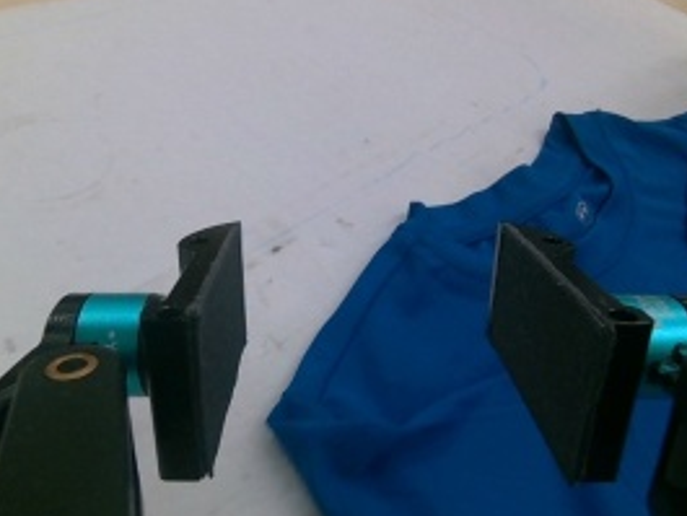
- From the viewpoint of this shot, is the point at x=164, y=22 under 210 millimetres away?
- nope
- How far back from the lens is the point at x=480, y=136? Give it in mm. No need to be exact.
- 291 millimetres
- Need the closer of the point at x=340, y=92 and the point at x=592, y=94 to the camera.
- the point at x=340, y=92
